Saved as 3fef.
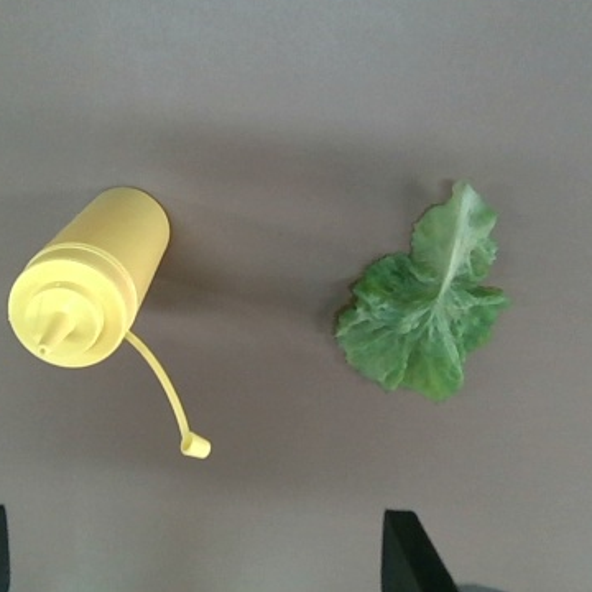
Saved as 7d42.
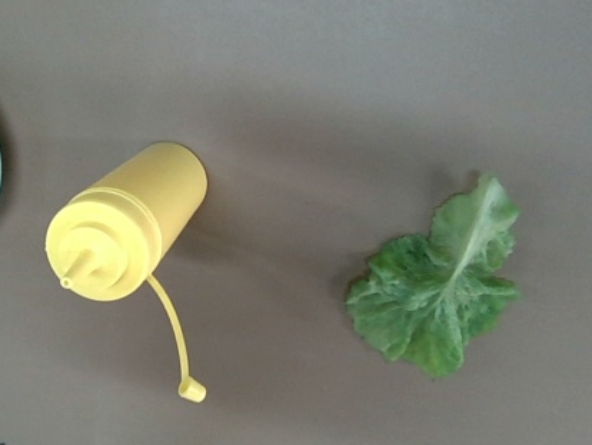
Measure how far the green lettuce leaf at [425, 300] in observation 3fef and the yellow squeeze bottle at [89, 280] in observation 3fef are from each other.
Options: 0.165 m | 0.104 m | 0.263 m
0.263 m
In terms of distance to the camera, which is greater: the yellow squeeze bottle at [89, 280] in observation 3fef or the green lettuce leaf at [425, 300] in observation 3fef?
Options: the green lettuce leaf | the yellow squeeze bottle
the green lettuce leaf
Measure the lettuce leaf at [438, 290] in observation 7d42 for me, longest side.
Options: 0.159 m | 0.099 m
0.159 m
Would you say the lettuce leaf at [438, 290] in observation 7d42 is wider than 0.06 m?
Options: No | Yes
Yes
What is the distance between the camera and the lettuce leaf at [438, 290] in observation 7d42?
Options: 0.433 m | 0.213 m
0.433 m
